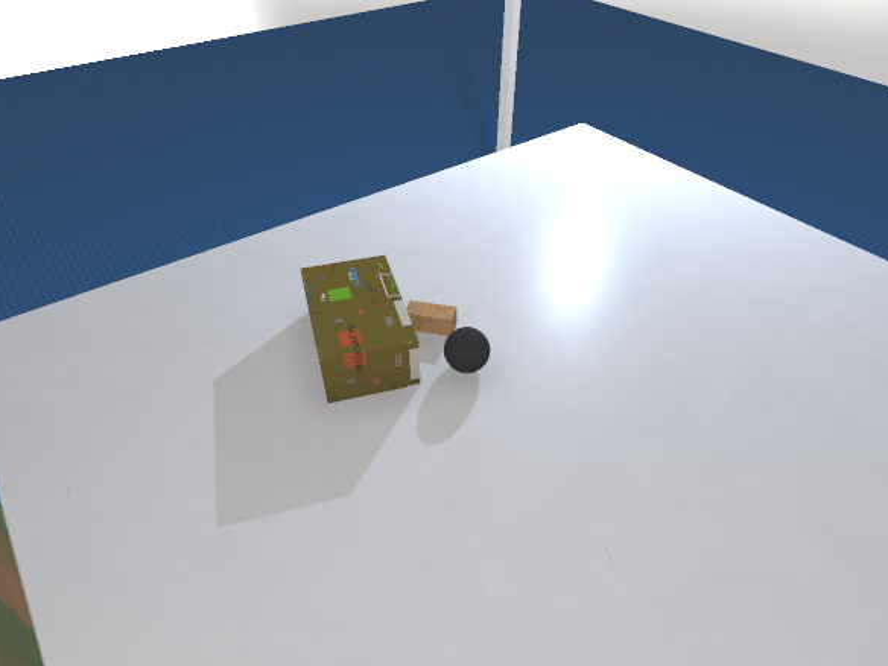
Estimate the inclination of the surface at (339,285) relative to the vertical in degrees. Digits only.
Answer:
90
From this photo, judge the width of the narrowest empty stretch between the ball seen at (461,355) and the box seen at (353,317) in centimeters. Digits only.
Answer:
3
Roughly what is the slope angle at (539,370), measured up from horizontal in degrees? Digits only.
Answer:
0
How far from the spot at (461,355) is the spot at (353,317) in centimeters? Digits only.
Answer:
14
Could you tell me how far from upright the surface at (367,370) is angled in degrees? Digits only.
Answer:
0
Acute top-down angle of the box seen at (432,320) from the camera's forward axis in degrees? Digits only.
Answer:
77
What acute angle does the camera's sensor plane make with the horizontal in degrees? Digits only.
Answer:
49
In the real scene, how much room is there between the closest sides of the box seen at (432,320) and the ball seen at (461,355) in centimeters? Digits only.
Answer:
3
